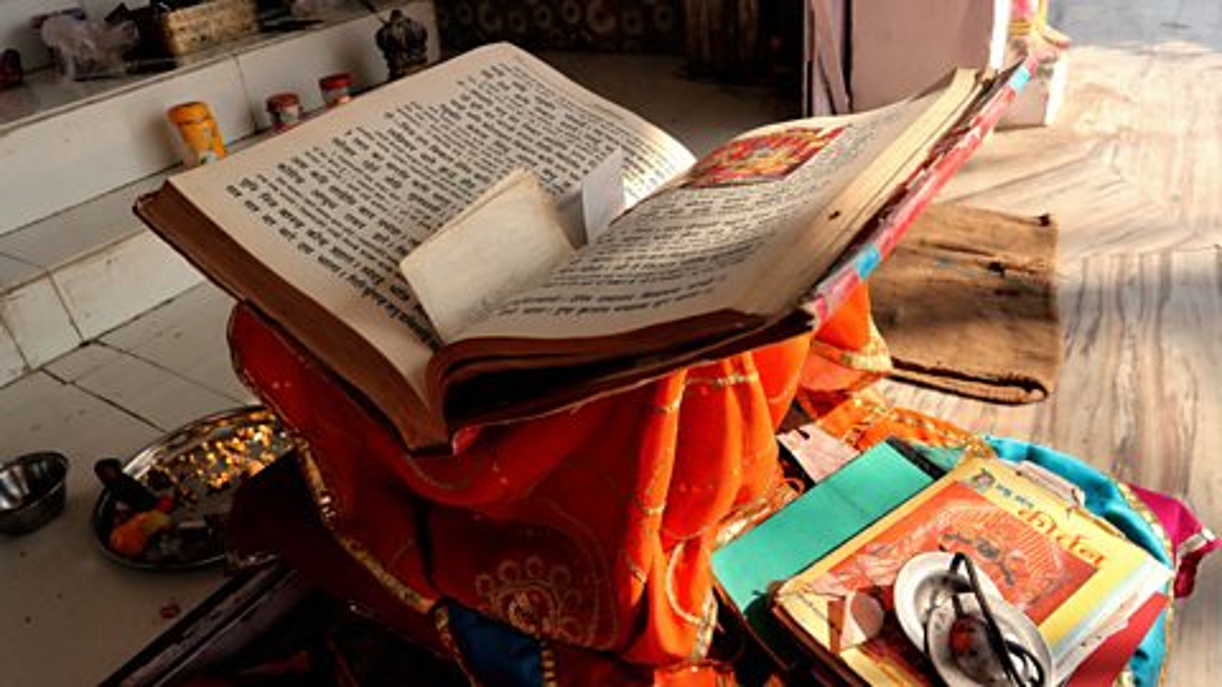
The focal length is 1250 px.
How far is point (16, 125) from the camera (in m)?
1.431
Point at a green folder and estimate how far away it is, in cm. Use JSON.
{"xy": [813, 535], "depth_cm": 75.3}
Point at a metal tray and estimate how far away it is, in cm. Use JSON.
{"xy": [194, 484], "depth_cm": 105.0}
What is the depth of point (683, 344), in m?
0.499
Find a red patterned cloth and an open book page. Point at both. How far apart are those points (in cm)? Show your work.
Red patterned cloth: pixel (551, 494), depth ≈ 63.1 cm
Open book page: pixel (411, 181), depth ≈ 68.1 cm
Difference across the image ≈ 18.3 cm
Depth difference = 68.1 - 63.1 = 5.0 cm
Total distance = √(difference across the image² + depth difference²) = √(18.3² + 5.0²) = 19.0 cm
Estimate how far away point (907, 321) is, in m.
1.295
